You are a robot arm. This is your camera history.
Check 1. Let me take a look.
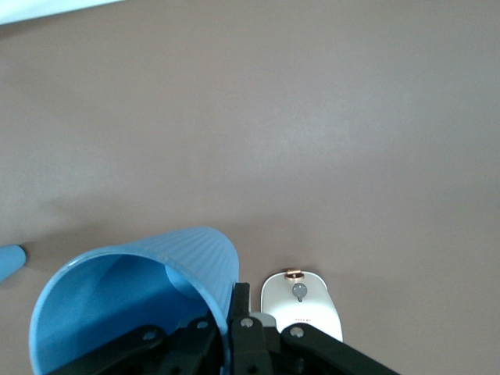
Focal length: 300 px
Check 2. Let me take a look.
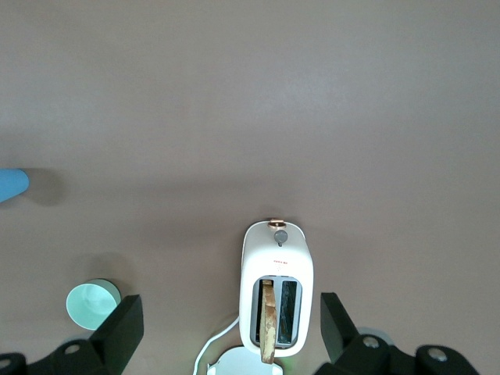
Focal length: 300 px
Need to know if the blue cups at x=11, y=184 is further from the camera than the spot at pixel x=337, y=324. Yep
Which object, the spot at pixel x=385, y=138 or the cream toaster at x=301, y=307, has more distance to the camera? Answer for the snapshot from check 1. spot at pixel x=385, y=138
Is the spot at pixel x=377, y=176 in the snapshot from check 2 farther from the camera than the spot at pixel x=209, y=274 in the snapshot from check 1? Yep
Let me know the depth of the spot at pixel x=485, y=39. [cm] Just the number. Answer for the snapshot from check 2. 58.3
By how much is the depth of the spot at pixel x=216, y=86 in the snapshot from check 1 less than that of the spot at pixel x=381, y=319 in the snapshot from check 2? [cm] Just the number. 10.4
